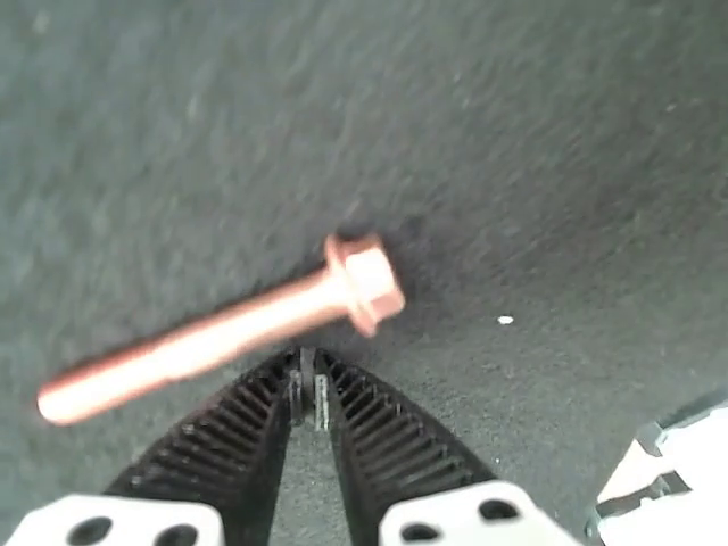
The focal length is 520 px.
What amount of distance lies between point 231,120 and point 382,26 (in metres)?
0.032

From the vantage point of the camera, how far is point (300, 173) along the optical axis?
10.7 centimetres

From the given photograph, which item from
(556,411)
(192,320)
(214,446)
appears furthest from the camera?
(556,411)

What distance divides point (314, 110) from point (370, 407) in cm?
5.8

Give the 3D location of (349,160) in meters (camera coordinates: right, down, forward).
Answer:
(0.000, -0.022, 0.107)

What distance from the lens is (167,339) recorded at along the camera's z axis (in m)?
0.121

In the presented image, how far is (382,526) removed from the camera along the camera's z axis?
2.77 inches

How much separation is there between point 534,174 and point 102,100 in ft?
0.297

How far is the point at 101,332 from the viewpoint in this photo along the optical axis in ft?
0.391

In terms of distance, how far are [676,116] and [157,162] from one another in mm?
114

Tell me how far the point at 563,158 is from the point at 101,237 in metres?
0.102

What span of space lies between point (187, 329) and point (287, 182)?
43 mm

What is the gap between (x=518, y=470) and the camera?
7.97 inches

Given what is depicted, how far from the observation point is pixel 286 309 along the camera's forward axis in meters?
0.120

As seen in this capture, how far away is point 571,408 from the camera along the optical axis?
0.184 meters

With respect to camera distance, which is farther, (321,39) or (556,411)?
(556,411)

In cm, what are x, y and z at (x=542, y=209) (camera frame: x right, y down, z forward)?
(4.6, -1.4, 12.6)

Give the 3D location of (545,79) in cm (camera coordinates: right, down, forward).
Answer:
(3.9, -3.8, 10.6)

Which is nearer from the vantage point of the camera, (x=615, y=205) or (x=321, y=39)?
(x=321, y=39)

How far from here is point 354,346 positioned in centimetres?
14.1

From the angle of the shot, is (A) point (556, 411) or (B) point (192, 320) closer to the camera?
(B) point (192, 320)

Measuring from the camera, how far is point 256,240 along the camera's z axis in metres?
0.114

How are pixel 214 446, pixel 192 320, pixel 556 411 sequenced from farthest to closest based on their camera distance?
pixel 556 411 > pixel 192 320 > pixel 214 446
